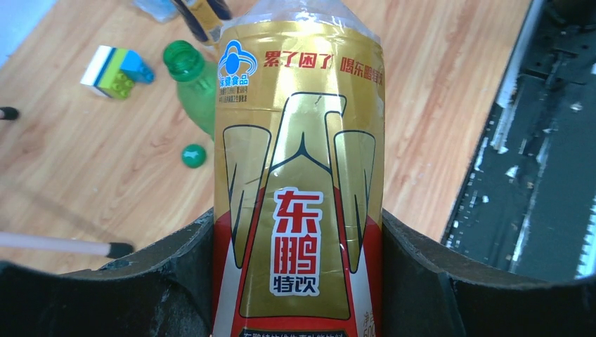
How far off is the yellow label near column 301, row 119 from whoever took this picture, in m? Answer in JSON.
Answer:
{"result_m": 0.092}
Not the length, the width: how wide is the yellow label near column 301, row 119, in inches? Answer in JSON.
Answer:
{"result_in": 2.3}
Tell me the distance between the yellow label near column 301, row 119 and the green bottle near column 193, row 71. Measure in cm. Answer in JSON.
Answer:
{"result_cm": 19.4}
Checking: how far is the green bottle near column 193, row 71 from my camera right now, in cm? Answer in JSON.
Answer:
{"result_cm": 25.0}
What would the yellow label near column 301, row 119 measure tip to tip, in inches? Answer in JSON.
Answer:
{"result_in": 3.5}
